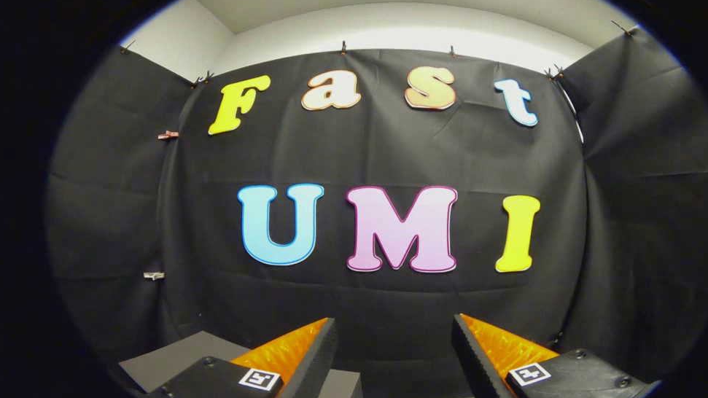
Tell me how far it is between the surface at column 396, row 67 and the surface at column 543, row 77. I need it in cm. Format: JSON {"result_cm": 77.1}
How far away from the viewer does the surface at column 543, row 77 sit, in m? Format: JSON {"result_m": 0.728}
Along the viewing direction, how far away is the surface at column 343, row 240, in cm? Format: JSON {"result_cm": 76.7}
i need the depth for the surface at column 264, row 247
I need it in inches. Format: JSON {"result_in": 31.5}
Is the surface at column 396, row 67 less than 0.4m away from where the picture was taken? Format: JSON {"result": false}
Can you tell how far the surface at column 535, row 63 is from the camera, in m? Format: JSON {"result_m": 0.758}
